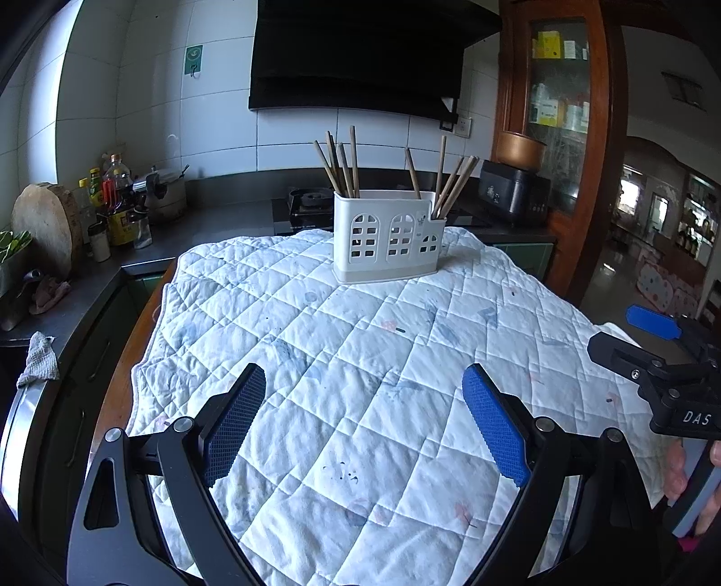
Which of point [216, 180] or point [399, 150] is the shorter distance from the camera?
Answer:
The nearer one is point [216, 180].
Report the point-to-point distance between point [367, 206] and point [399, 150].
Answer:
Straight line: 0.918 m.
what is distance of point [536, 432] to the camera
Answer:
Roughly 0.064 m from the viewpoint.
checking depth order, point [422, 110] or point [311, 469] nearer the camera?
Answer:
Going with point [311, 469].
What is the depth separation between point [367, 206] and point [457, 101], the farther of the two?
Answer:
Around 0.609 m, I think.
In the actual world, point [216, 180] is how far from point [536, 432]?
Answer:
Around 1.183 m.
